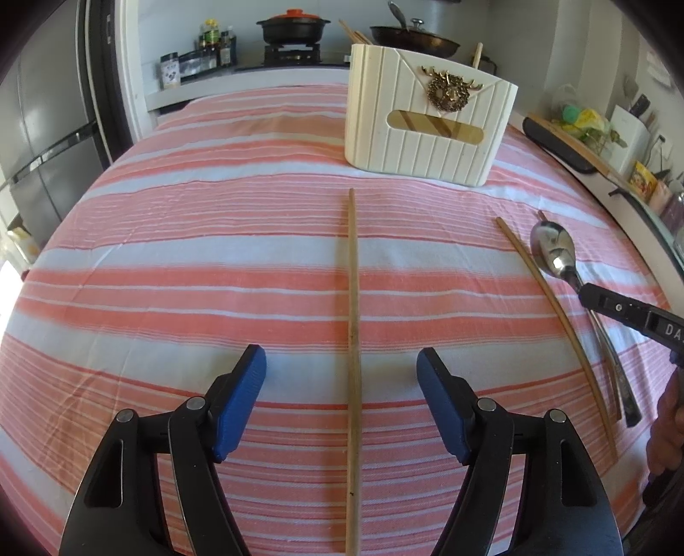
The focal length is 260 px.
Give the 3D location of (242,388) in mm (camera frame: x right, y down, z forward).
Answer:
(-35, 38, 84)

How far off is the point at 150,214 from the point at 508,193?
1.183 ft

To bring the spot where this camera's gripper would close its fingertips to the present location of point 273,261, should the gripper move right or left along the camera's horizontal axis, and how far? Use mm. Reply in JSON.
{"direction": "left", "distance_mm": 40}

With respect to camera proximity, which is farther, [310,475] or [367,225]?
[367,225]

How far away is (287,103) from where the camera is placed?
0.39 metres

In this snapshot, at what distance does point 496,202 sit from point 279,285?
22.3 cm

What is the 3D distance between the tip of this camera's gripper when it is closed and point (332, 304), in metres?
0.03

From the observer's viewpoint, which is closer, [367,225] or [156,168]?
[367,225]

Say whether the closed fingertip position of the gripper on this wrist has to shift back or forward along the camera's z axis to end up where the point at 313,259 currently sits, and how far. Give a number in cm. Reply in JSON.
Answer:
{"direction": "forward", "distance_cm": 2.7}

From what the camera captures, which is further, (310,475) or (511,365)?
(511,365)

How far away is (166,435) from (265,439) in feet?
0.15

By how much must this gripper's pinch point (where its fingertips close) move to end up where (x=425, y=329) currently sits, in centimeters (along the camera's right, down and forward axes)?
(4.5, -1.0, 0.2)

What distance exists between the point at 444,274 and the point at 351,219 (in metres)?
0.07

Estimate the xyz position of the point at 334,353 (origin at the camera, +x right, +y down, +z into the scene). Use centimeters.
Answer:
(-0.2, 3.3, 12.2)

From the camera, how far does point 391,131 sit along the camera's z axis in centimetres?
20.1

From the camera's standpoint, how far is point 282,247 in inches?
6.40

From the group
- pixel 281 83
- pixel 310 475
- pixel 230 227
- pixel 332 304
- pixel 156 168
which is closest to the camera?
pixel 310 475

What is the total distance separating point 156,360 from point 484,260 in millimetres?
217

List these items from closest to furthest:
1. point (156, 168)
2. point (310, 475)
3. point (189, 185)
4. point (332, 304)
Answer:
point (310, 475), point (332, 304), point (189, 185), point (156, 168)

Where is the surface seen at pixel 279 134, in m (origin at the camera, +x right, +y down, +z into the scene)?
(-0.073, -0.180, 0.279)

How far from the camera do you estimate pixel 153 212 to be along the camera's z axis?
0.596 feet

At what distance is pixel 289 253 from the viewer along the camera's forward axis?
159 millimetres

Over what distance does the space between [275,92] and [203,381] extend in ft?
1.95

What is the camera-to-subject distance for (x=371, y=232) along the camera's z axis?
0.580ft

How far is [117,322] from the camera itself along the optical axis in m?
0.12

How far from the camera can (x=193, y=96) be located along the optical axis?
476 millimetres

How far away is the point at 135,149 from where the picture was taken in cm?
28.2
